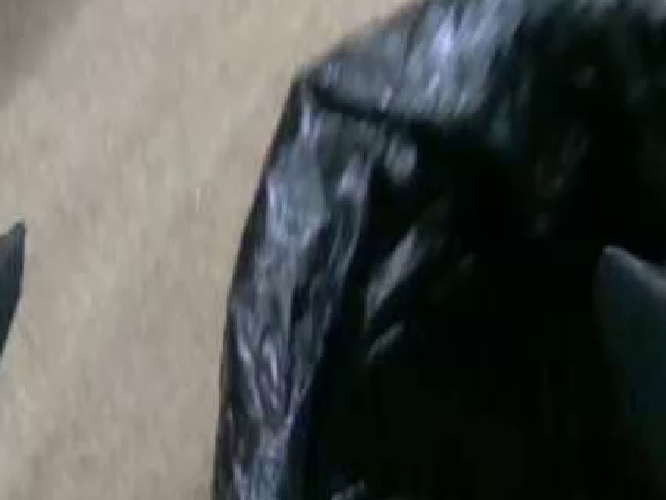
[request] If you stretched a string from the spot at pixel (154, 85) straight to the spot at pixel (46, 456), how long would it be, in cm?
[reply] 18.7 centimeters
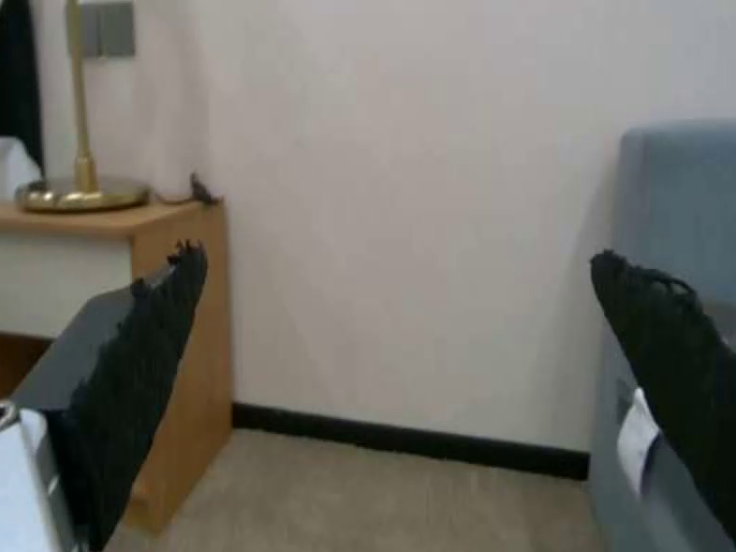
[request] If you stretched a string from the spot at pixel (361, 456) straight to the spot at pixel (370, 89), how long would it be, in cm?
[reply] 62.3 centimeters
